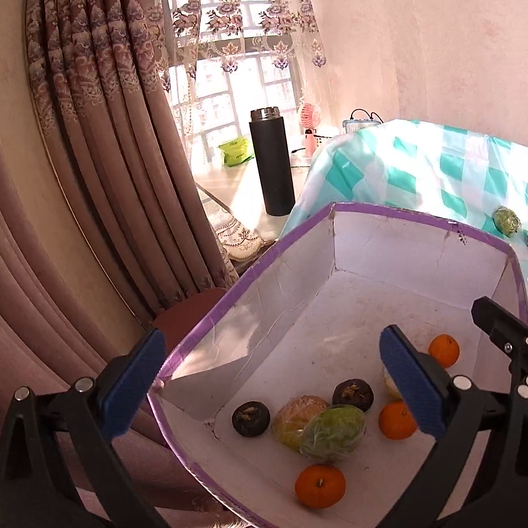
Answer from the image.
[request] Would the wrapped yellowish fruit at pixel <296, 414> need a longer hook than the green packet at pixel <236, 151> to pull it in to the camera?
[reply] No.
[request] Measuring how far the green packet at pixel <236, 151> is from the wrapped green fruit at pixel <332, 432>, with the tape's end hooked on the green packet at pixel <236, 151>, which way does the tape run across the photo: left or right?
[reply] Right.
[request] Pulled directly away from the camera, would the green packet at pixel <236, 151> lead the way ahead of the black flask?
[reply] Yes.
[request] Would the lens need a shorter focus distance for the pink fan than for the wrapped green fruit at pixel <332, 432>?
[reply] No.
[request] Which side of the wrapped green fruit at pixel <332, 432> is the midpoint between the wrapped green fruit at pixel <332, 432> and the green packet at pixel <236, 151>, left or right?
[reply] Left.
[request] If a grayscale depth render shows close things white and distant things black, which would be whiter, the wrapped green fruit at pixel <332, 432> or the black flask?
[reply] The wrapped green fruit.
